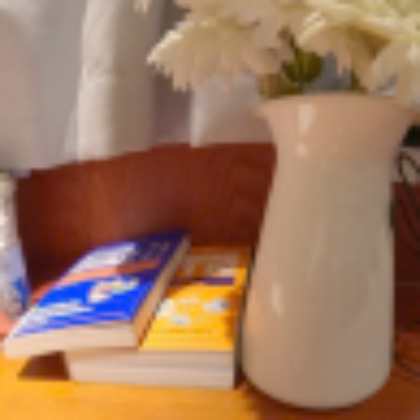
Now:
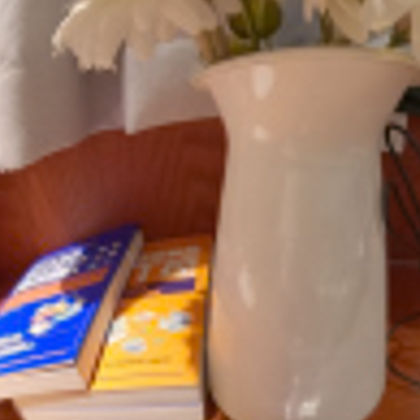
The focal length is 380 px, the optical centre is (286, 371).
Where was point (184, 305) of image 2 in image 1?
[223, 294]
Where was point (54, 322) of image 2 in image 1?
[110, 294]
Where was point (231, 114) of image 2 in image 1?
[281, 138]
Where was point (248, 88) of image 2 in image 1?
[295, 120]
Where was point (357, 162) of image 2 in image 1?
[370, 177]
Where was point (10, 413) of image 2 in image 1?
[58, 367]
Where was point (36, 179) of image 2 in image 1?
[99, 179]
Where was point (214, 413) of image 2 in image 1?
[242, 381]
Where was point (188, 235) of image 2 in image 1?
[229, 244]
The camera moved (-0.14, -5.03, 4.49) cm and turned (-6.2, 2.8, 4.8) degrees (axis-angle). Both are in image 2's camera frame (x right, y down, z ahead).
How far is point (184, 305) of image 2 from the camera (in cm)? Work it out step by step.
Same point in image 1: (223, 294)
Lens distortion: too large to triangulate
Depth by eye ≈ 29.3 cm
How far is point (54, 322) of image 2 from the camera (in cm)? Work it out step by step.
Same point in image 1: (110, 294)
Lens distortion: too large to triangulate
Depth by eye ≈ 24.9 cm
